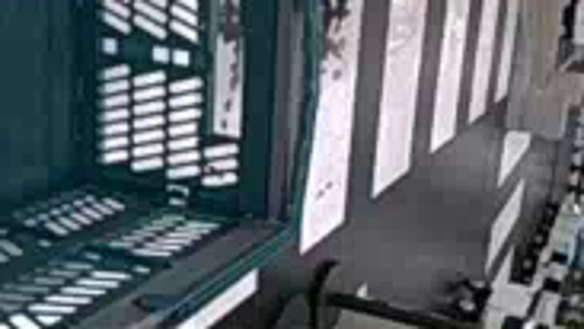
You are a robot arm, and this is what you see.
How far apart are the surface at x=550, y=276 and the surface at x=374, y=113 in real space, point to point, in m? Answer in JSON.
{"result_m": 7.19}
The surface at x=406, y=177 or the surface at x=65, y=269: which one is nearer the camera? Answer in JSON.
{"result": "surface at x=65, y=269"}
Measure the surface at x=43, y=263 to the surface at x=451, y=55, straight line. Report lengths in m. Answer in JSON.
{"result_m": 3.97}
